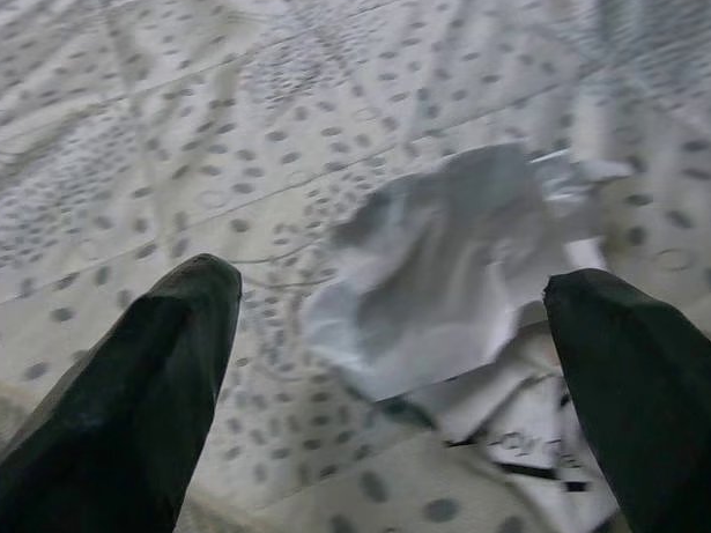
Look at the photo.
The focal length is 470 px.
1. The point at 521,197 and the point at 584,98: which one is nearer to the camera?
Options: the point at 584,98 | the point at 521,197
the point at 521,197
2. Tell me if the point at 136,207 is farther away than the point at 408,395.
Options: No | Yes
Yes
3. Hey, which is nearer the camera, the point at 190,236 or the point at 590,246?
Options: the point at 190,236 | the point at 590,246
the point at 590,246
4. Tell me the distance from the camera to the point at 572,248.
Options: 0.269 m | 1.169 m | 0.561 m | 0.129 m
0.129 m
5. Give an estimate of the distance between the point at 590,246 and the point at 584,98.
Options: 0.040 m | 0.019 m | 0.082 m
0.082 m
